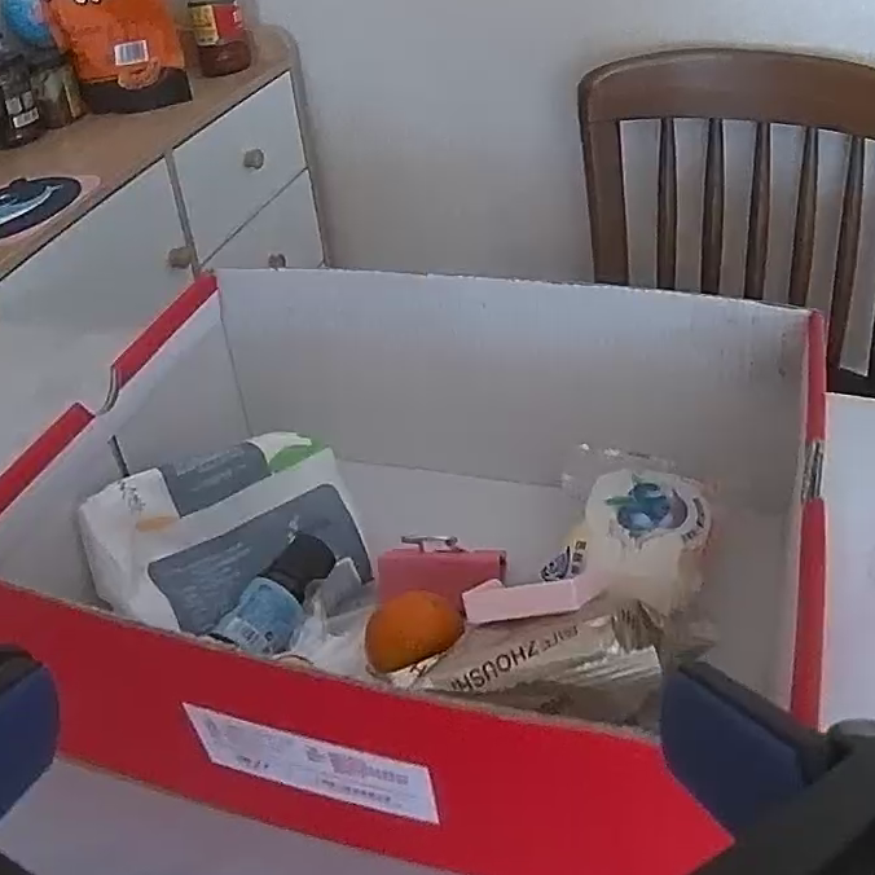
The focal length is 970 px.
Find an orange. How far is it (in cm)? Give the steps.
Position in the image: (409, 628)
Edge pixels: (365, 645), (460, 608)
Size in pixels = √((460 − 365)² + (645 − 608)²) = 102 px
True size ≈ 3.7 cm
Depth = focal length × true size / size in pixels = 970 × 3.7 / 102 = 35.2 cm
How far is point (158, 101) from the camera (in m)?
1.026
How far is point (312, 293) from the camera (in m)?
0.442
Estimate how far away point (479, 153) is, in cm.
115.3
